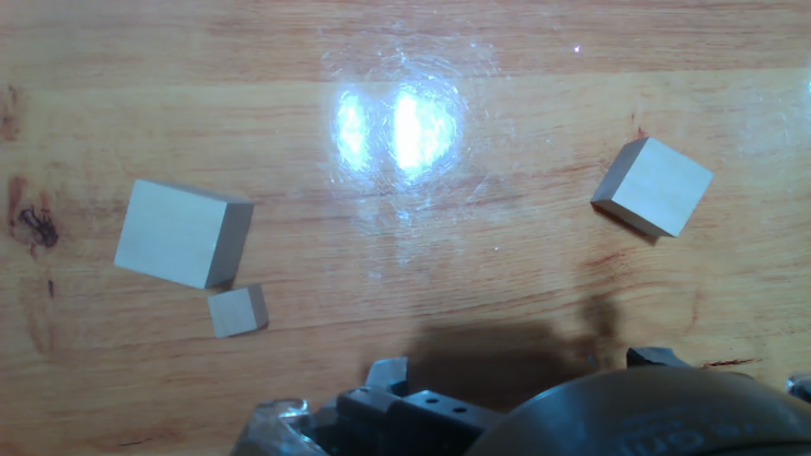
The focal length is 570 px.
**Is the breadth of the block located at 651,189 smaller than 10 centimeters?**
Yep

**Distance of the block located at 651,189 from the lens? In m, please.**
0.376 meters

